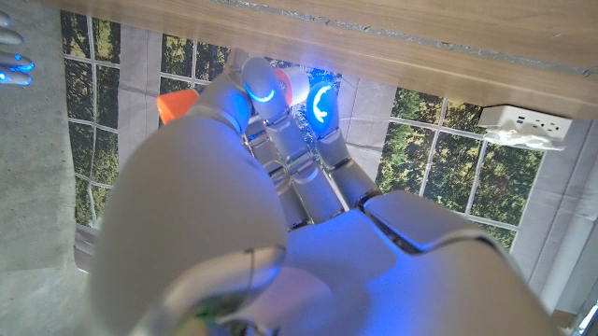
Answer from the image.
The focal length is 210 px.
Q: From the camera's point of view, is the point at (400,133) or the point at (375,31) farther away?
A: The point at (400,133).
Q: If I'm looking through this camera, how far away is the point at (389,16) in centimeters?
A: 27.1 cm.
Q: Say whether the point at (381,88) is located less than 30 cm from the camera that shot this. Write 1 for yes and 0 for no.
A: 0
